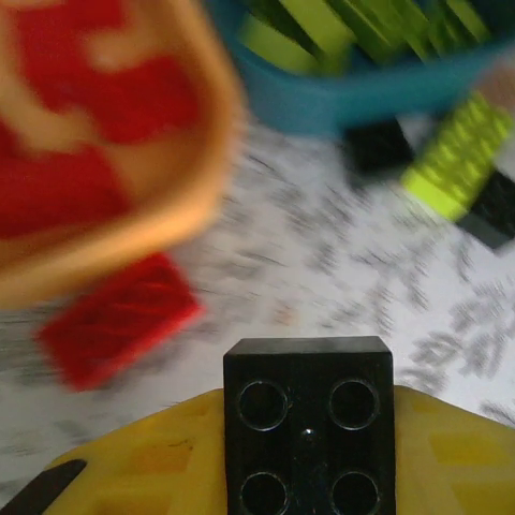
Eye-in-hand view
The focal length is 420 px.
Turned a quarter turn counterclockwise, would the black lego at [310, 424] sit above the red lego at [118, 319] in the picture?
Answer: Yes.
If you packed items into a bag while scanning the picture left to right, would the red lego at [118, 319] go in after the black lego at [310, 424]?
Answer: No.
